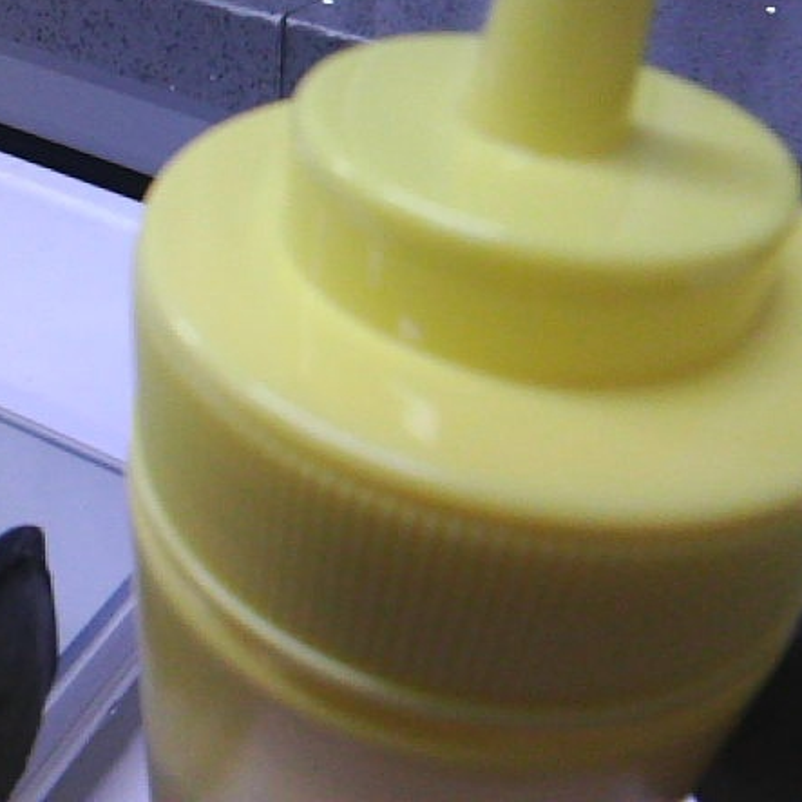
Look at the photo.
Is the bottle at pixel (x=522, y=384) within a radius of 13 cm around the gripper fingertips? yep
